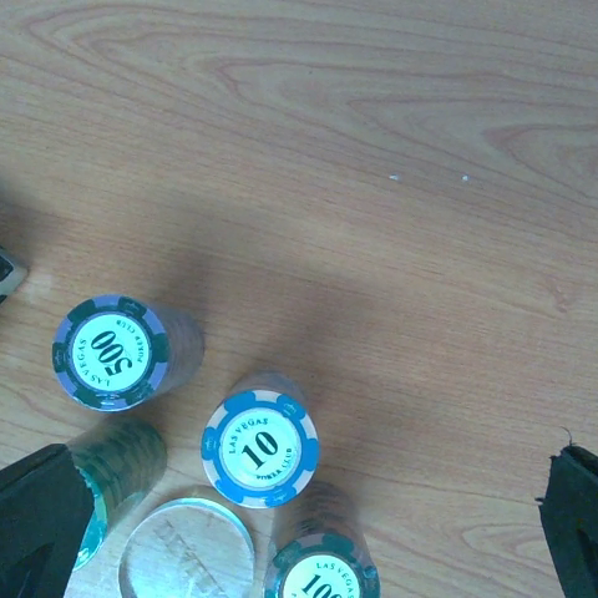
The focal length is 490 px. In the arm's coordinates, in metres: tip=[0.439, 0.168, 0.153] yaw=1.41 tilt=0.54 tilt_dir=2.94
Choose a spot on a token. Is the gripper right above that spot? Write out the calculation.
Token: pixel (122, 349)
Where the gripper would land: (307, 416)
Gap right in the image ≈ -0.063 m
Gap up in the image ≈ 0.022 m
Image right, in the arm's axes = (cos(yaw), sin(yaw)) = (cos(1.41), sin(1.41)) = (0.160, 0.987)
Image up, in the arm's axes = (-sin(yaw), cos(yaw)) = (-0.987, 0.160)
Move = gap right × image right + gap up × image up = -0.063 × (0.160, 0.987) + 0.022 × (-0.987, 0.160) = (-0.032, -0.059) m
Goal = tip + move = (0.439, 0.168) + (-0.032, -0.059) = (0.407, 0.109) m
Length of the move = √((-0.032)² + (-0.059)²) = 0.067 m
Lined up (within 0.02 m)? 0.067 ≥ 0.02, so no
